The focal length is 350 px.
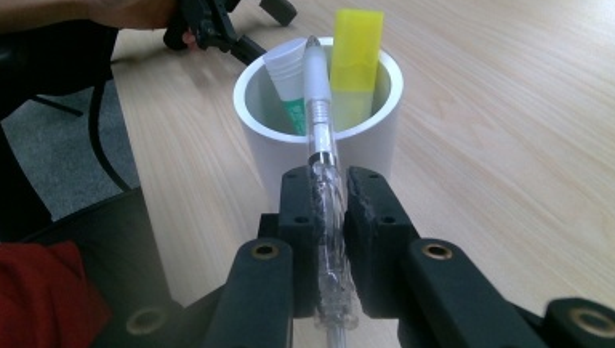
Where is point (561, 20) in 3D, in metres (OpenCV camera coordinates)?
(0.257, -0.156, 0.356)

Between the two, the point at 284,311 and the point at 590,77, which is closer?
the point at 284,311

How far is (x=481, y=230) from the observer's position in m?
0.22

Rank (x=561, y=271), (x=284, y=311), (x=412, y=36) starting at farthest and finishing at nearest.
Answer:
(x=412, y=36), (x=561, y=271), (x=284, y=311)

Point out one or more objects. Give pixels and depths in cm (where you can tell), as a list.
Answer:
- clear-barrelled pen [322,164]
- white-and-green tube [290,82]: 18.4 cm
- yellow marker [356,58]: 17.7 cm

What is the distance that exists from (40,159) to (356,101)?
1514 millimetres

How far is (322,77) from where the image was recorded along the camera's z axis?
0.16 m

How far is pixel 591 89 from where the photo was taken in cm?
28.8

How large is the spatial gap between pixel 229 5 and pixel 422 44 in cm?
21.5

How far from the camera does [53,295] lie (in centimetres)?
25.5

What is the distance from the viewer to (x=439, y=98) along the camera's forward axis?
301 millimetres

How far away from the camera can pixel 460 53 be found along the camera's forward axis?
1.112ft

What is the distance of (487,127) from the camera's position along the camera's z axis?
0.27 meters

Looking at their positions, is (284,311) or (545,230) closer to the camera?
(284,311)

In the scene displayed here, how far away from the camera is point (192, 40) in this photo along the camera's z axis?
1.219 feet

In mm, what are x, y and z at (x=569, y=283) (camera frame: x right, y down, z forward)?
(143, 60, 193)

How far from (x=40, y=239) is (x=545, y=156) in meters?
0.53

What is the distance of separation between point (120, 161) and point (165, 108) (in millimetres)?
1020
